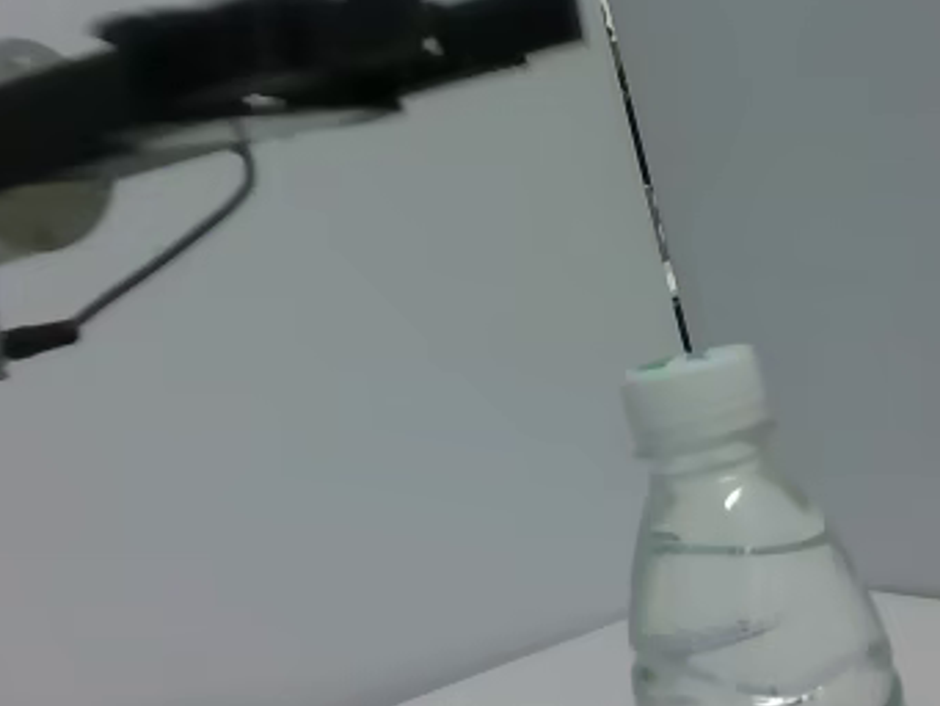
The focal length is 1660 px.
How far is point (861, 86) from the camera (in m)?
0.764
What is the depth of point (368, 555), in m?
0.853
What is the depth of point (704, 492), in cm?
36.8
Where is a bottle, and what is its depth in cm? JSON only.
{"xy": [764, 671], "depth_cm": 35.6}
